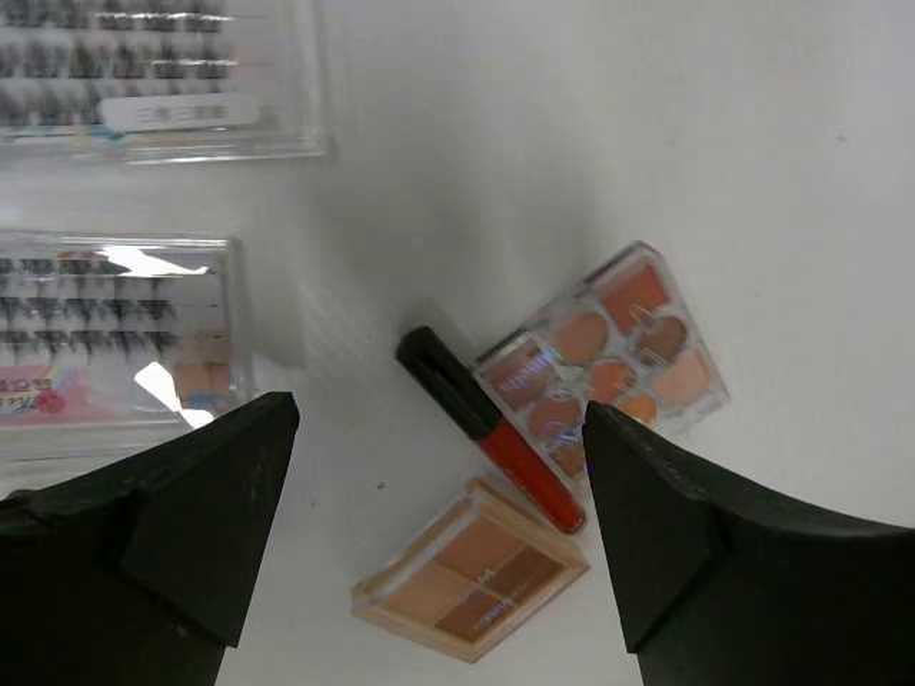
Is moving the gripper left a move toward the small round-pan palette located at (618, 342)?
A) Yes
B) No
B
Judging by the photo, are the gripper fingertips left of the square brown palette located at (483, 568) or right of it?
A) right
B) left
B
As seen in the frame, should the small round-pan palette located at (618, 342) be carried up or down to reach the square brown palette located at (483, 568)?
A) down
B) up
A
